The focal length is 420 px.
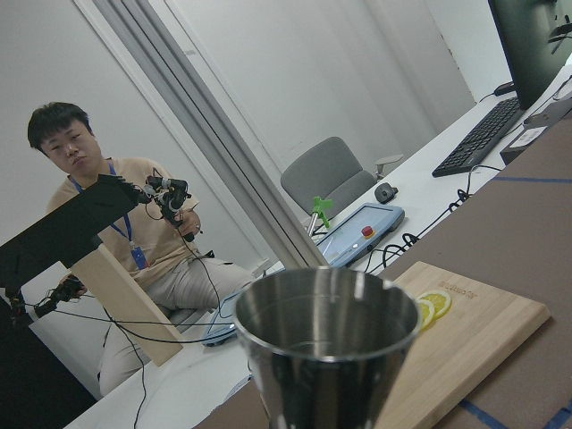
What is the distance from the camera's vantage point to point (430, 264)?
2.231 ft

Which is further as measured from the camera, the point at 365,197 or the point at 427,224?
the point at 365,197

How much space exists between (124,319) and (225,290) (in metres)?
0.37

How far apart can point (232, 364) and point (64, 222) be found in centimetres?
59.7

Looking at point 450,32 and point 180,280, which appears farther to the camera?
point 450,32

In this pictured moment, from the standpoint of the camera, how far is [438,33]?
2.23 metres

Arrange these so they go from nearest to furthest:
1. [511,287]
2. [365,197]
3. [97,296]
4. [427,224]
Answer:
[511,287]
[427,224]
[97,296]
[365,197]

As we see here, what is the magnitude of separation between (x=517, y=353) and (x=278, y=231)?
35.9 centimetres

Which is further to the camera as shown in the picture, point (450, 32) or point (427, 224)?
point (450, 32)

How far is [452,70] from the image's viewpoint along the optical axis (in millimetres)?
2298

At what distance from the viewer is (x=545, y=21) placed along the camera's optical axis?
37.02 inches

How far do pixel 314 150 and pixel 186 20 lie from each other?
1.14m

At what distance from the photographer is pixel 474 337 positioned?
0.47 m

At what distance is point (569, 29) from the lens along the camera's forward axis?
101.1 cm

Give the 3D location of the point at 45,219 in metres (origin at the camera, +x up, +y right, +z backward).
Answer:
(-0.007, -0.650, -1.117)

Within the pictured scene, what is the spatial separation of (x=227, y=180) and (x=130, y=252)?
119.5 centimetres

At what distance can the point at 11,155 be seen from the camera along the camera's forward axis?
2.21 metres

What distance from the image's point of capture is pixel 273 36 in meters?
2.62

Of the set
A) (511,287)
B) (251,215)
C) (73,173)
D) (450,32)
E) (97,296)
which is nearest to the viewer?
(511,287)

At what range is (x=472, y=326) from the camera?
49.0 centimetres

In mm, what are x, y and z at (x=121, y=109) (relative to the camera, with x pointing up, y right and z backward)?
(611, -941, -2365)

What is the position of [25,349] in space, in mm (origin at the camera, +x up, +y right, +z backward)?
(-706, -1384, -2193)

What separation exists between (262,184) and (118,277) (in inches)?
29.37
